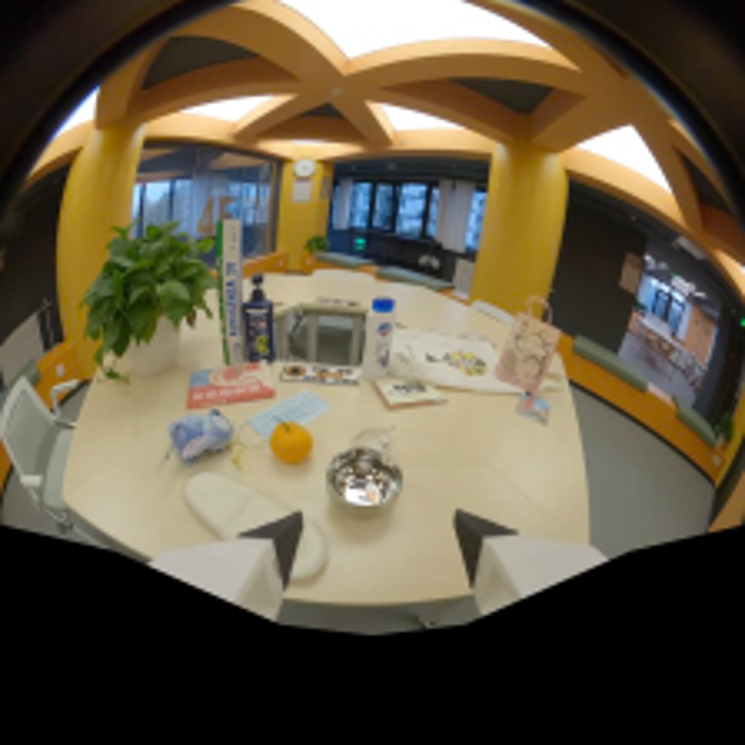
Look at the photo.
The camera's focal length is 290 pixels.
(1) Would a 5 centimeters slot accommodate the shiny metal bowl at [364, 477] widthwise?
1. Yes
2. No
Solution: 2
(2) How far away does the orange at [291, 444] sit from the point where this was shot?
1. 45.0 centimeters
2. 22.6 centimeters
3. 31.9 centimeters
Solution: 1
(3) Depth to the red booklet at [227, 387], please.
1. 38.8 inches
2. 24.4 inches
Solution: 2
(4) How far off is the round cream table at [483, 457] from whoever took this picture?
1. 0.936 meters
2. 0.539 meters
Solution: 2
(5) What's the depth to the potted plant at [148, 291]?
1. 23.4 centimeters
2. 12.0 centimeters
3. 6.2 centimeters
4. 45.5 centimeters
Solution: 4
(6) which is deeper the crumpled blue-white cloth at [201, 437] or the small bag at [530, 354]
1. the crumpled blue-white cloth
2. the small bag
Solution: 2
